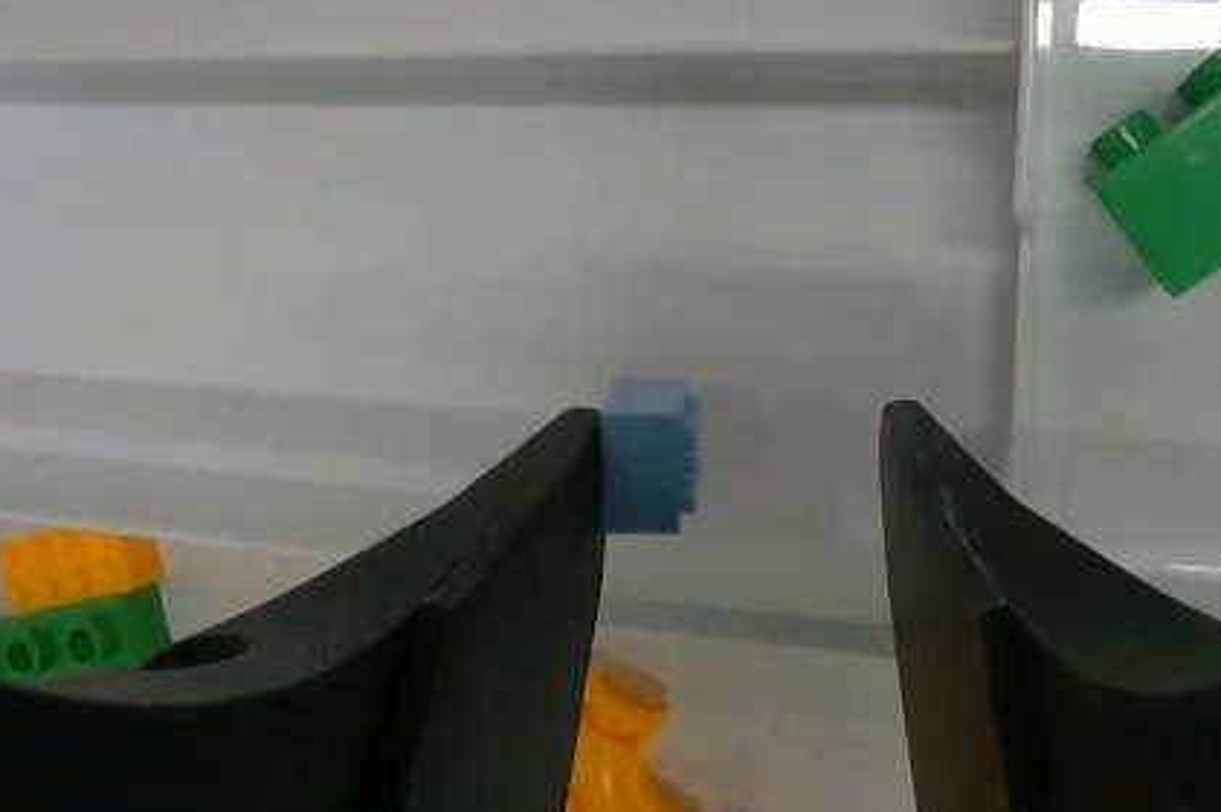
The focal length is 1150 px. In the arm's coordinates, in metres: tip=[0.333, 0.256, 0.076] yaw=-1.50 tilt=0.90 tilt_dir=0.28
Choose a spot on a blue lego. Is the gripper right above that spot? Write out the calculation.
Blue lego: at (651, 416)
Where the gripper would land: (823, 394)
Gap right in the image ~ -0.010 m
Gap up in the image ~ 0.002 m
Image right, in the arm's axes = (cos(yaw), sin(yaw)) = (cos(-1.50), sin(-1.50)) = (0.071, -0.997)
Image up, in the arm's axes = (-sin(yaw), cos(yaw)) = (0.997, 0.071)
Move = gap right * image right + gap up * image up = -0.010 * (0.071, -0.997) + 0.002 * (0.997, 0.071) = (0.001, 0.010) m
Goal = tip + move = (0.333, 0.256) + (0.001, 0.010) = (0.334, 0.266) m
Distance to move = sqrt(0.001**2 + 0.010**2) = 0.010 m
Lined up (within 0.02 m)? 0.010 < 0.02, so yes
